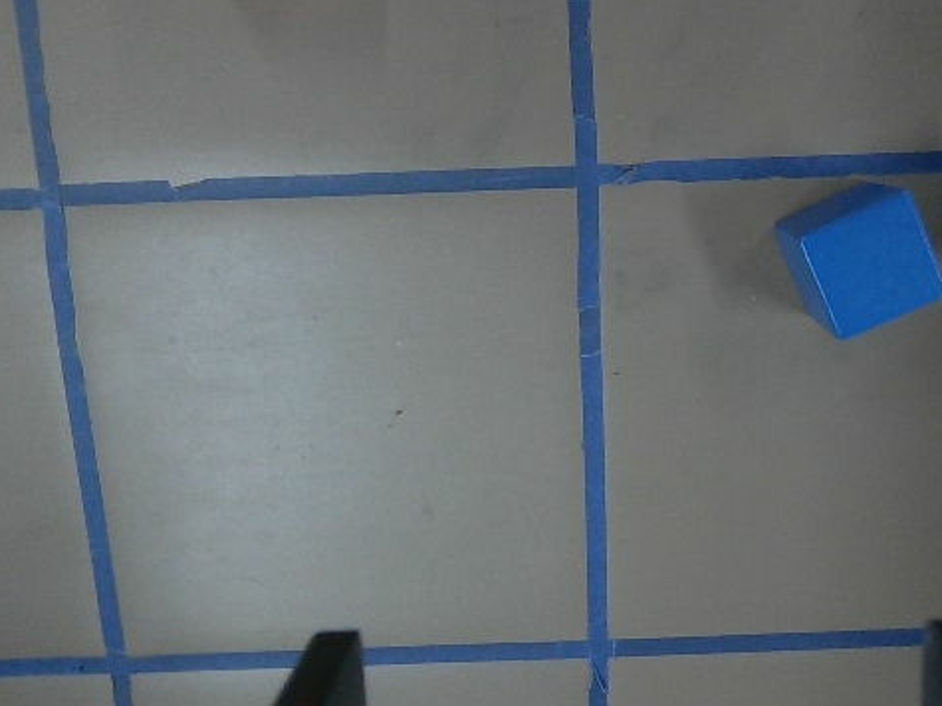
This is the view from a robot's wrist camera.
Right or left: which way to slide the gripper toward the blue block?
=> right
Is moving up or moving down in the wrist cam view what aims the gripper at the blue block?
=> up
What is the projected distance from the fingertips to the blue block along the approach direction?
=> 0.223 m
